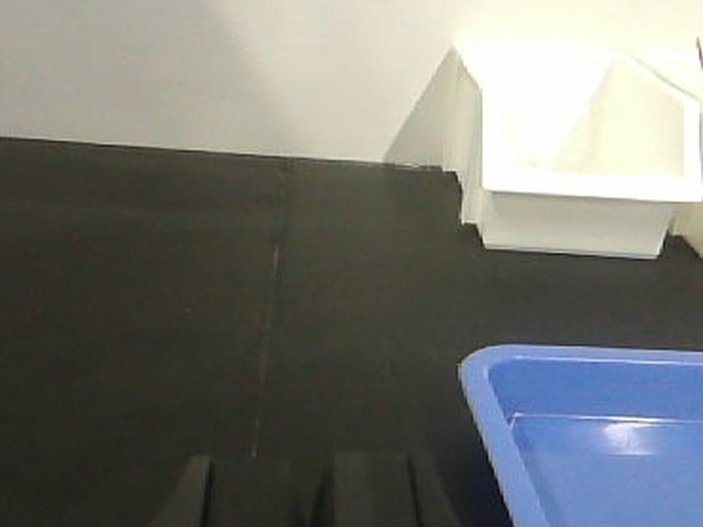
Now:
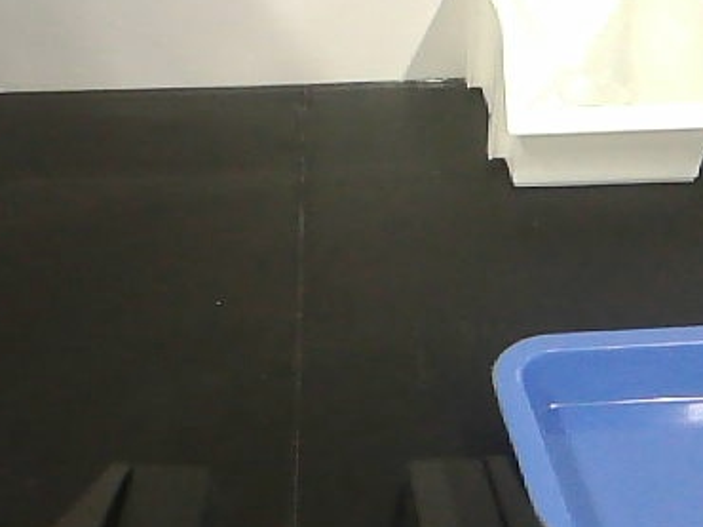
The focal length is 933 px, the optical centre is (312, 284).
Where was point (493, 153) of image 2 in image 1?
[465, 219]
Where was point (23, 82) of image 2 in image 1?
[15, 126]
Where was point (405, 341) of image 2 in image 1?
[373, 356]
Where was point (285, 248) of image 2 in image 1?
[259, 275]
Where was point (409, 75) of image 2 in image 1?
[388, 158]
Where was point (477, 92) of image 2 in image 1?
[452, 175]
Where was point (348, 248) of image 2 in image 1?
[321, 280]
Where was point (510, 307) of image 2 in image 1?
[477, 338]
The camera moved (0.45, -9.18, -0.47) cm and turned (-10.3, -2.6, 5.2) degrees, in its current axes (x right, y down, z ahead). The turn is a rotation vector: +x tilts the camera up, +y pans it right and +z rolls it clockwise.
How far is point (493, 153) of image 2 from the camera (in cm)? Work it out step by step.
In image 1: (465, 219)
Lens distortion: small
With the camera's turn undone = (465, 219) rotated by (10.3, 2.6, -5.2) degrees = (500, 29)
Disparity in y = 29 - 153 = -124 px
Pixels from centre = 29 - 284 = -255 px
Depth = (focal length · move down - pixels from centre · move ahead) / disparity = (933 · (-9.18) - (-255) · (-0.47)) / (-124) = (-8564.94 - 119.85) / (-124) = -8684.79 / (-124) = 70.0 cm
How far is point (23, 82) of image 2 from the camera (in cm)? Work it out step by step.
In image 1: (15, 126)
Lens distortion: small
With the camera's turn undone = (15, 126) rotated by (10.3, 2.6, -5.2) degrees = (28, -23)
Disparity in y = -23 - 82 = -105 px
Pixels from centre = -23 - 284 = -307 px
Depth = (focal length · move down - pixels from centre · move ahead) / disparity = (933 · (-9.18) - (-307) · (-0.47)) / (-105) = (-8564.94 - 144.29) / (-105) = -8709.23 / (-105) = 82.9 cm
